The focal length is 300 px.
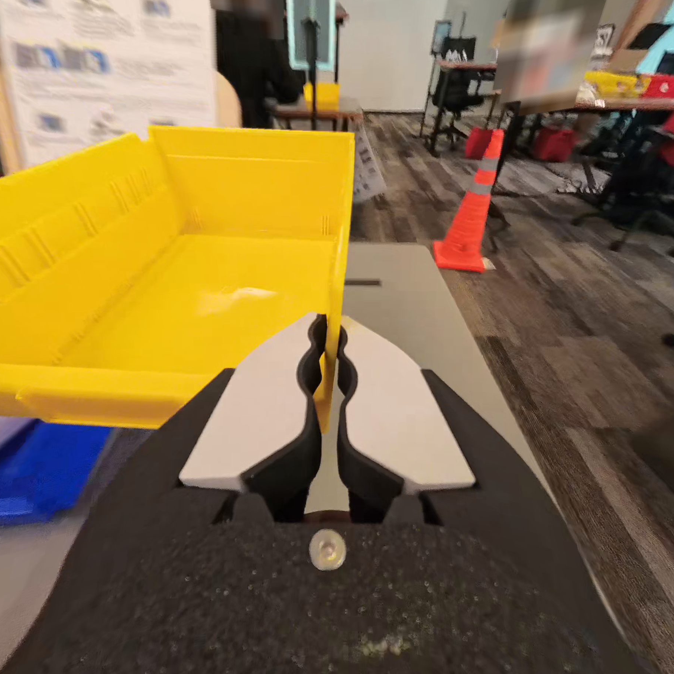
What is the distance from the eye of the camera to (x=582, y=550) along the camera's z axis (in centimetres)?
86.3

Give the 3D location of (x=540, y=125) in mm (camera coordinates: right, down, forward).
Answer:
(2534, -2629, 3828)

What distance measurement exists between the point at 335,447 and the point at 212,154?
13.59 inches

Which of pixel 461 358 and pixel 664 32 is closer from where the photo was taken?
pixel 461 358

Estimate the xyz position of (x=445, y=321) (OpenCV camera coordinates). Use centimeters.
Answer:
(19.1, -2.7, 53.0)

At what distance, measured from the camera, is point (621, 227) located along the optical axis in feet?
8.032

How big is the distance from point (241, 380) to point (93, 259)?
0.224 metres

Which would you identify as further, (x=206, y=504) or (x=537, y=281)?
(x=537, y=281)

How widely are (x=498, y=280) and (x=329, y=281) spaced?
186.6 centimetres

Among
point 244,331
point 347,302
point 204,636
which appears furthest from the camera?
point 347,302

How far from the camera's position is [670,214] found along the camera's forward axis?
250.4 centimetres

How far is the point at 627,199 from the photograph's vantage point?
8.245ft

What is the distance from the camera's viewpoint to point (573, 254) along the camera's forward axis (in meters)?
2.113

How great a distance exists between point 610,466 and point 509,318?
30.19 inches

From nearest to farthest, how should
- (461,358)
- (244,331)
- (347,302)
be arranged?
(244,331) < (461,358) < (347,302)

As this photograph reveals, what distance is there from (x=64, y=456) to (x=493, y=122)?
18.363ft

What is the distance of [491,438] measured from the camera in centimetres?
7.3

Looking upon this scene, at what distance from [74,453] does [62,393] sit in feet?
0.809

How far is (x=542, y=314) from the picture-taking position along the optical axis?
1.620m

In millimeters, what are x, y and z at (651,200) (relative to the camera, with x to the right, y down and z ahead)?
(2418, -1044, 2369)

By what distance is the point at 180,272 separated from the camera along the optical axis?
286 millimetres

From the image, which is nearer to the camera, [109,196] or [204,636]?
[204,636]

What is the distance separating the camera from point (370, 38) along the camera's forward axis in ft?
16.110
